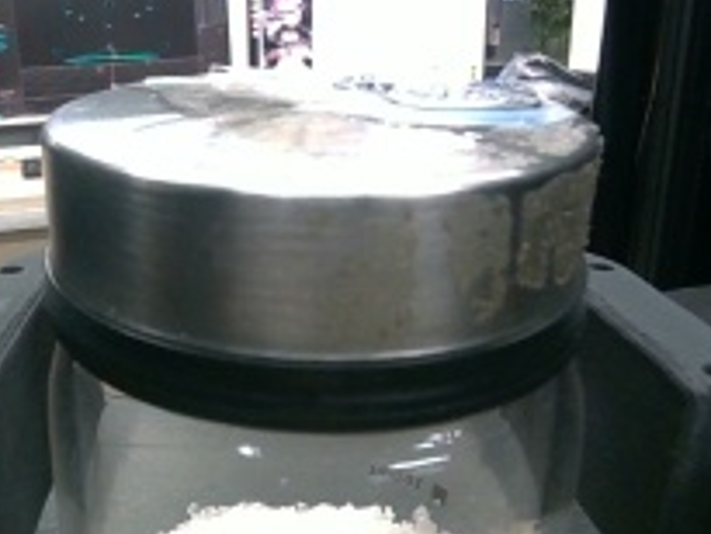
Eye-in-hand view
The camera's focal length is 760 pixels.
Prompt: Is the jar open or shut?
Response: The jar is shut, with its lid on.

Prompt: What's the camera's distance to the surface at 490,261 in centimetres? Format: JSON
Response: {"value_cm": 7}

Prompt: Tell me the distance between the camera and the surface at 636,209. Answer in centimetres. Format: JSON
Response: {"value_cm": 137}

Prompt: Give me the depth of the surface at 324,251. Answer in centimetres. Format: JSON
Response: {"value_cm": 6}

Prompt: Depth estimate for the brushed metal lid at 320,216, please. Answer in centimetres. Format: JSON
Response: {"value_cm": 6}

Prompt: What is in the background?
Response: There is a bright white area with dark panels on either side.

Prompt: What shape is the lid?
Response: The lid is round, like a short cylinder.

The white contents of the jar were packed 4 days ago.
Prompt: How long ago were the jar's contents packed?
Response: 4 days ago

